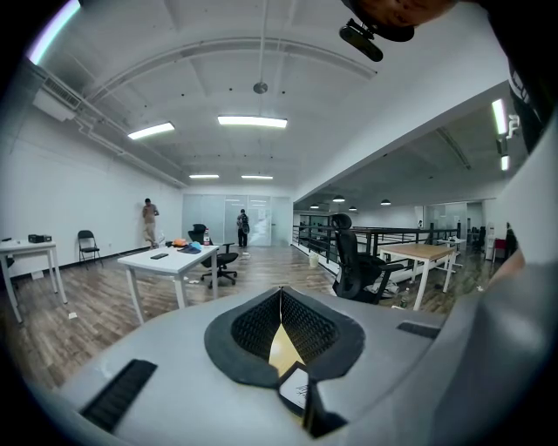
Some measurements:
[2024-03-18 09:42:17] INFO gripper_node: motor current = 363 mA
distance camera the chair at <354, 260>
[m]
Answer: 1.02
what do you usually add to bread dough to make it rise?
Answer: yeast
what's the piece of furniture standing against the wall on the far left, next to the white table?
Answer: a black chair
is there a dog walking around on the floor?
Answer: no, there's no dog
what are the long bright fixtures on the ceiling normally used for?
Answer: they're used to light up the room.
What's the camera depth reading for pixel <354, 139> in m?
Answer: 1.98
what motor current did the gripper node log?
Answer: 363 mA
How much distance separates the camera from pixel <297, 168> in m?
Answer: 5.45
